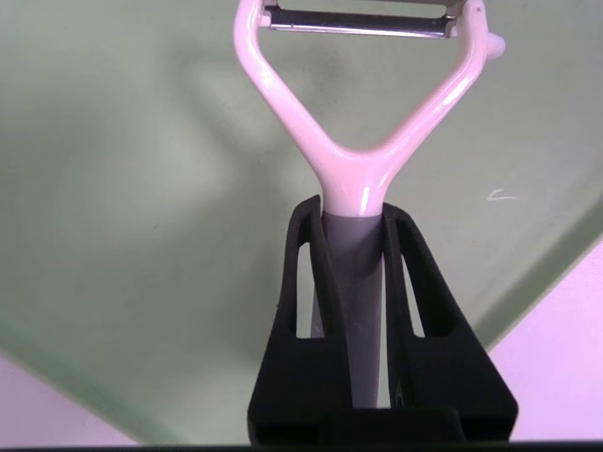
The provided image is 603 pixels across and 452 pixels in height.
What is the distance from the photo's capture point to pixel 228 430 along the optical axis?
0.660 feet

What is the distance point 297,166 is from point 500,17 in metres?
0.106

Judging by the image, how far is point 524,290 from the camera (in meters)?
0.188

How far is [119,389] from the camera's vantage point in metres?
0.195

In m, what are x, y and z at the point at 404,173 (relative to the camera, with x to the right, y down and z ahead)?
(0.046, -0.023, 0.177)

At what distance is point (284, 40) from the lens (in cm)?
16.6

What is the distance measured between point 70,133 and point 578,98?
0.718ft

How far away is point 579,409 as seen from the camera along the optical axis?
205 millimetres

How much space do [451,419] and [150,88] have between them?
16.1 centimetres

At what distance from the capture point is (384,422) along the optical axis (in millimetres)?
66

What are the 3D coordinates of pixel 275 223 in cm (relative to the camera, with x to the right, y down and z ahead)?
(-1.1, -0.1, 18.0)

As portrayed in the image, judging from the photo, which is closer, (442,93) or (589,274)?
(442,93)

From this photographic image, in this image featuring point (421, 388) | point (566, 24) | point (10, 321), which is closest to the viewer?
point (421, 388)

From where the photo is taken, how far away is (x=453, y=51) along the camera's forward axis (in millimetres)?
168

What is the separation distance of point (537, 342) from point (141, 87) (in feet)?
0.718

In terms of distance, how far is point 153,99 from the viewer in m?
0.169

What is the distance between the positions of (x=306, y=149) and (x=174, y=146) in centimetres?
8.0

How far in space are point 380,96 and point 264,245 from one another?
0.268 ft

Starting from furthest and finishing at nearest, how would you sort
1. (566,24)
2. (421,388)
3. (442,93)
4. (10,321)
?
(10,321), (566,24), (442,93), (421,388)

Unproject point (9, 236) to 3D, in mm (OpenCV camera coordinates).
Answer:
(-126, 5, 179)

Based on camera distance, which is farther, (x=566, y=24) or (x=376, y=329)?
(x=566, y=24)

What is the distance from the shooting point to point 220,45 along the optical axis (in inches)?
6.52

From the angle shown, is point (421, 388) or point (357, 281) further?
point (357, 281)
